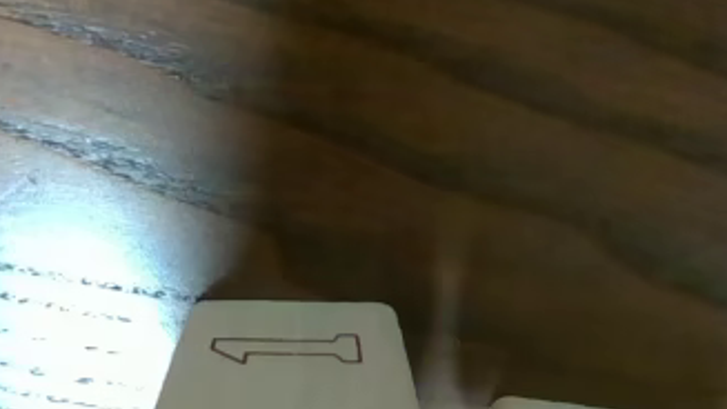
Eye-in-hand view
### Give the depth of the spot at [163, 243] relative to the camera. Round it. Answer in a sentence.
The spot at [163, 243] sits 4 in from the camera.

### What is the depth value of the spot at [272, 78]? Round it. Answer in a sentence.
From the viewpoint of this photo, the spot at [272, 78] is 4 in away.

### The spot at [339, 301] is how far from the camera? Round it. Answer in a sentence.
Relative to the camera, the spot at [339, 301] sits at a depth of 4 in.

